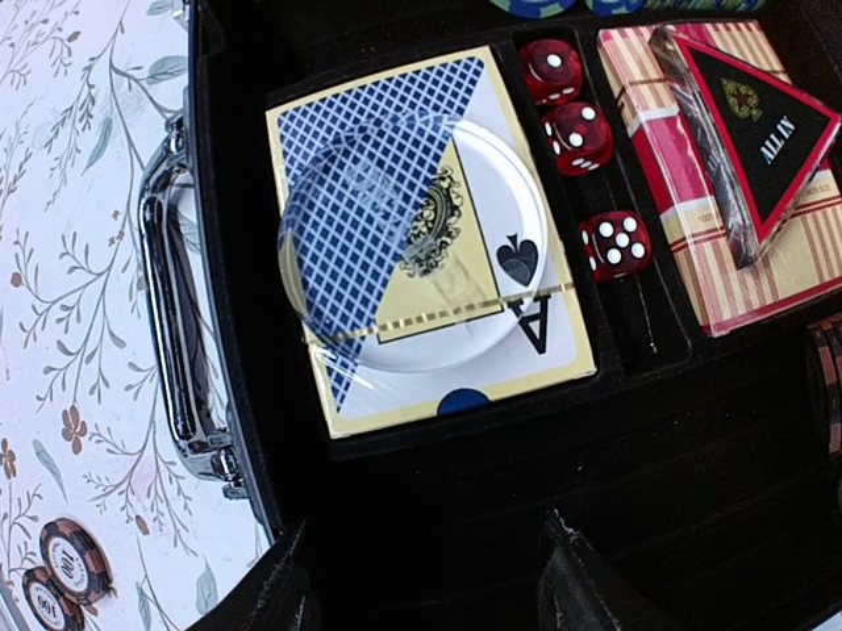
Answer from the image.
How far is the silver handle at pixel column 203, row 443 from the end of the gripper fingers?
7.7 centimeters.
